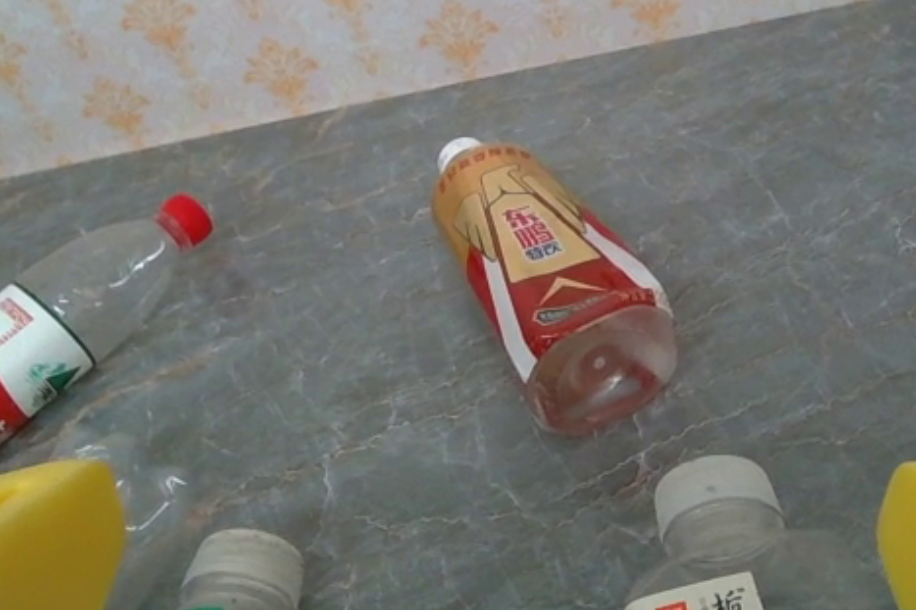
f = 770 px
(1) After turning this image a quarter turn clockwise, is the white-capped bottle at 716,501 above or below the red-capped bottle at 0,344? Answer in JSON.
Solution: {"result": "below"}
(2) Pushing the white-capped bottle at 716,501 in a straight line until it touches the red-capped bottle at 0,344: which way does the white-capped bottle at 716,501 travel in the camera's view, left or right? Answer in JSON.
Solution: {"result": "left"}
(3) If a banner gradually covered the image from the top down, which of the white-capped bottle at 716,501 or the orange-labelled bottle at 550,285 would be hidden first? Answer in JSON.
Solution: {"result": "the orange-labelled bottle"}
(4) Towing the white-capped bottle at 716,501 and the red-capped bottle at 0,344 away from the lens together, is the white-capped bottle at 716,501 the trailing one? Answer in JSON.
Solution: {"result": "yes"}
(5) After turning the picture upside down, would the white-capped bottle at 716,501 end up nearer the top edge than the red-capped bottle at 0,344? Answer in JSON.
Solution: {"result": "yes"}
